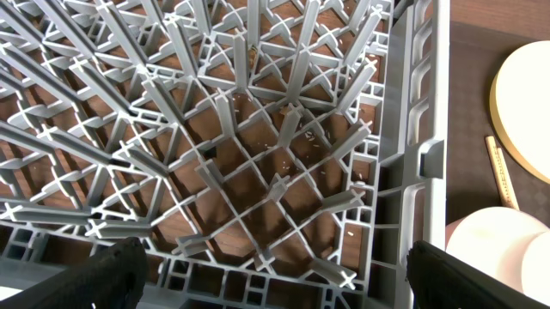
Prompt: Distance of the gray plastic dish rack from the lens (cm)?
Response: 28.4

